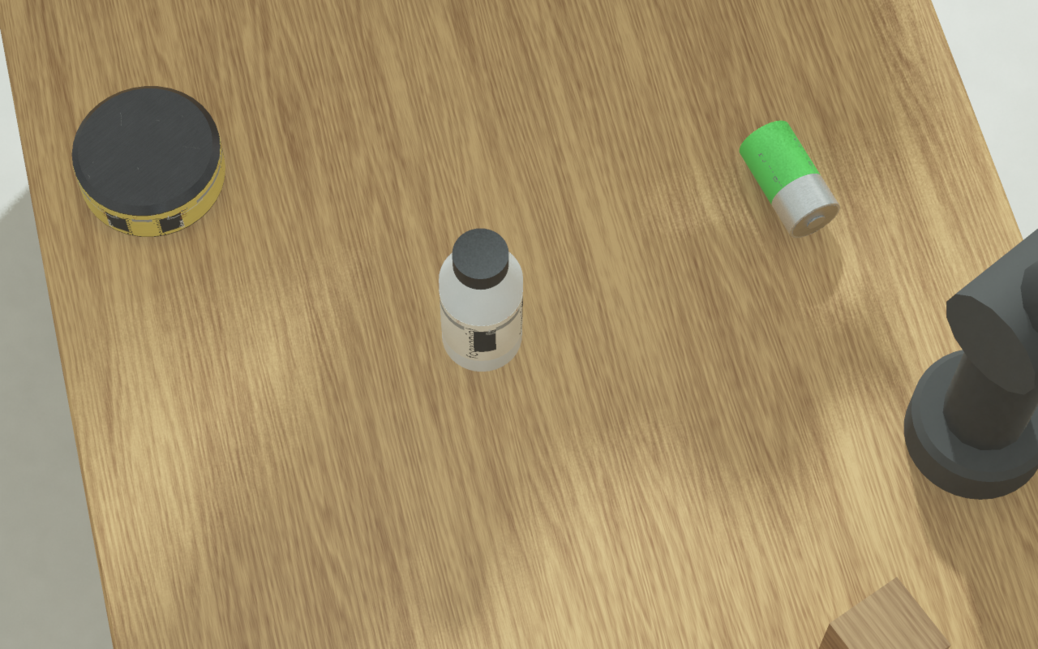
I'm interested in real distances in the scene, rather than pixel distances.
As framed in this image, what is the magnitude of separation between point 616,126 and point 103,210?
304 millimetres

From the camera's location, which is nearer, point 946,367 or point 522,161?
point 946,367

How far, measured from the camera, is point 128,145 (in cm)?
131.5

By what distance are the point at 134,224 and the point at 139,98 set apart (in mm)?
75

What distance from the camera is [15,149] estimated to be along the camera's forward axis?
209.2 cm

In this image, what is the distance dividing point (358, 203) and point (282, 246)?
5.2 cm

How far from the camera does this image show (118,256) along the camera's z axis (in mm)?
1324

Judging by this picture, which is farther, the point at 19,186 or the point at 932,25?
the point at 19,186

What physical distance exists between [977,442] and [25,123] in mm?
582

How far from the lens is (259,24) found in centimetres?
139.1

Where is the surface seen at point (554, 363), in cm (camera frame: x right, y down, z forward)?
(2.0, 2.2, 129.8)

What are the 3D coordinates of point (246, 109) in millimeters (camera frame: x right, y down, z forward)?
(-162, -127, 1366)

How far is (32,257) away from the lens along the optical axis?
204.6cm

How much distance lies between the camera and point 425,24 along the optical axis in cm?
139.2

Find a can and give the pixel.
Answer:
(148, 161)

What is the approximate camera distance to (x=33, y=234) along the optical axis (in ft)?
6.746

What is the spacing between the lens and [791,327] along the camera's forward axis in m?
1.308

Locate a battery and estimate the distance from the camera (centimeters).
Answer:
(789, 178), 131.2 centimeters

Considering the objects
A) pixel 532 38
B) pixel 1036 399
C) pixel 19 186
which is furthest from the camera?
pixel 19 186
